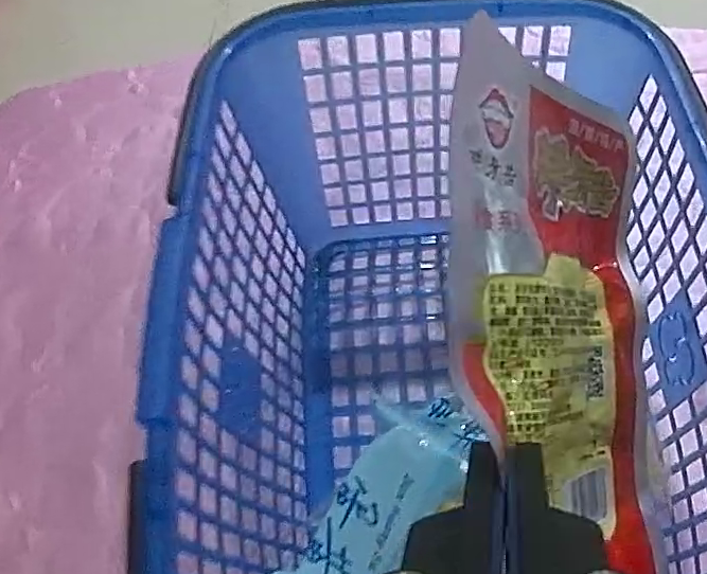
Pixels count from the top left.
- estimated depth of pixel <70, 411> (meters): 0.313
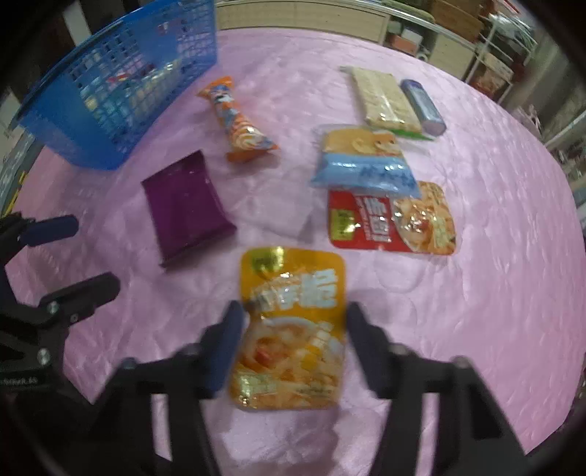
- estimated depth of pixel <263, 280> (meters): 0.120
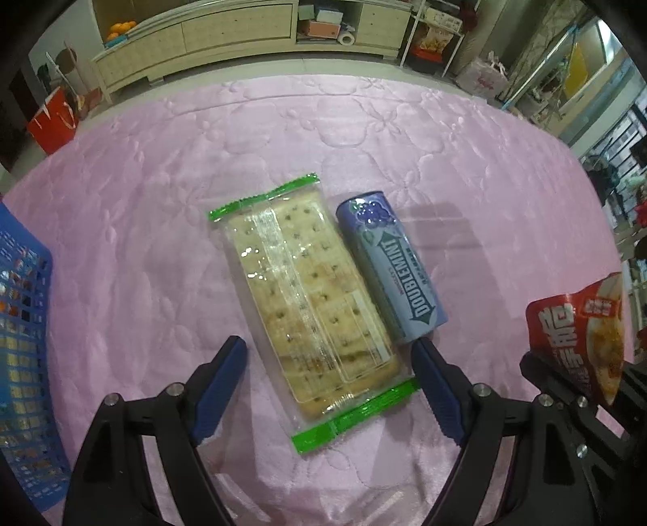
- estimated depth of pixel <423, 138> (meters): 0.184
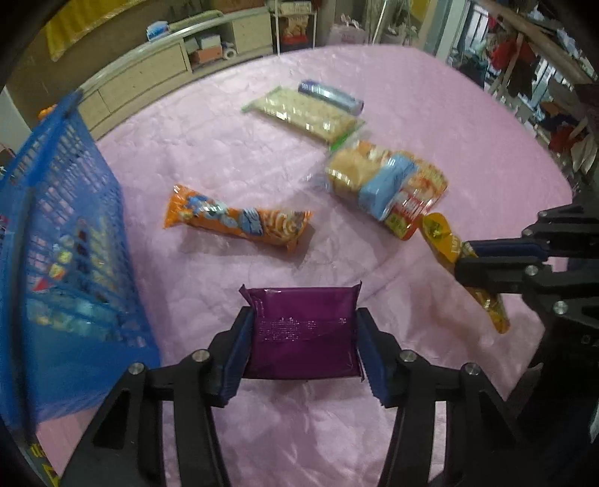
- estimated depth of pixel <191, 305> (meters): 0.145
